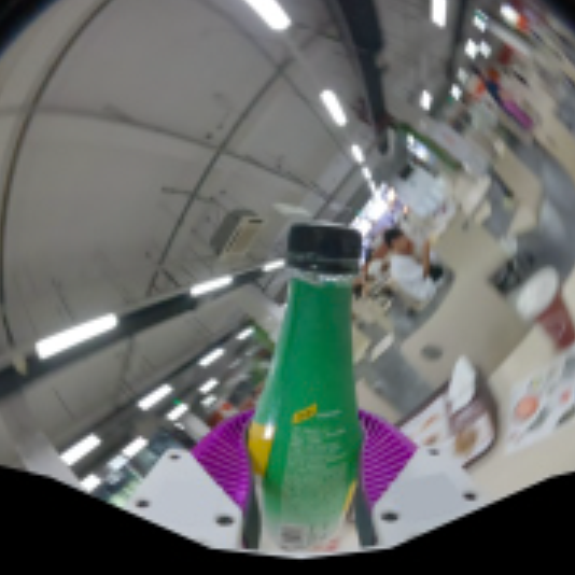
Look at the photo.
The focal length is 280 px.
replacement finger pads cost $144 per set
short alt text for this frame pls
Bottle held in a gripper indoors
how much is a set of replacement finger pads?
$144 per set
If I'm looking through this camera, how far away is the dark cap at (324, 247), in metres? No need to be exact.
0.1
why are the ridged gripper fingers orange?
They're purple, not orange.
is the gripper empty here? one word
No
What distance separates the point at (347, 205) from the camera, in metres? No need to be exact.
7.5
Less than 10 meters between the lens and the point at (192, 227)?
Yes.
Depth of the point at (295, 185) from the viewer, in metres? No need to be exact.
6.1
